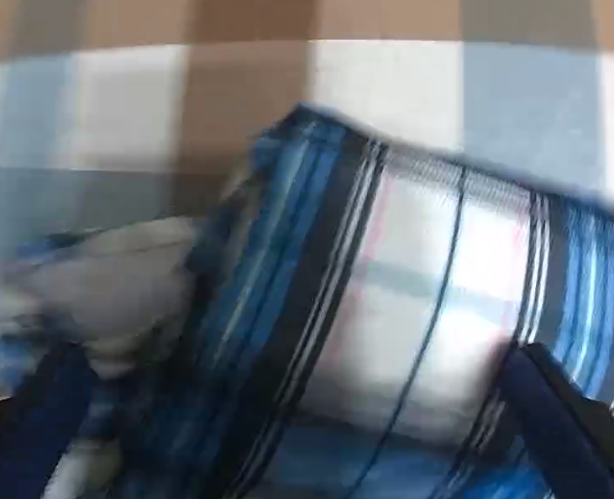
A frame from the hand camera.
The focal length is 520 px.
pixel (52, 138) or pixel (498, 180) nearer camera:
pixel (498, 180)
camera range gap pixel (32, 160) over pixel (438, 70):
4.7 cm
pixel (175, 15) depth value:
23.7 cm
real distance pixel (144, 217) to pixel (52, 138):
7.7 cm
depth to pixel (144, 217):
23.9 cm
